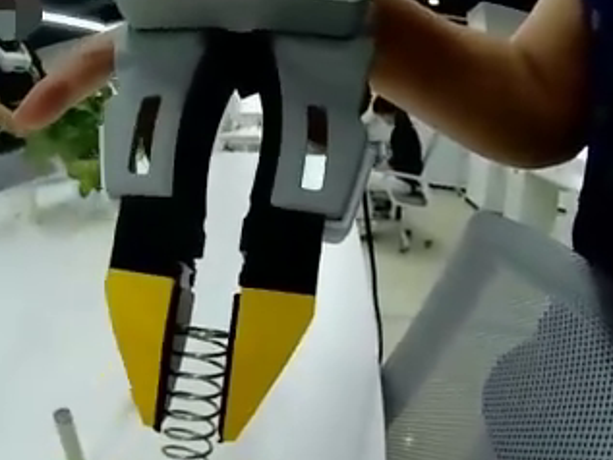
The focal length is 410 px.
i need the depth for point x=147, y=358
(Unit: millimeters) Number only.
100
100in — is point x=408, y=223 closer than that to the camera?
No.
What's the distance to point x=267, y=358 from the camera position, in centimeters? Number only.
10.3
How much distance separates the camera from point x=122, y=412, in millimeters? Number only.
261
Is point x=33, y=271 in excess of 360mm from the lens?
Yes.
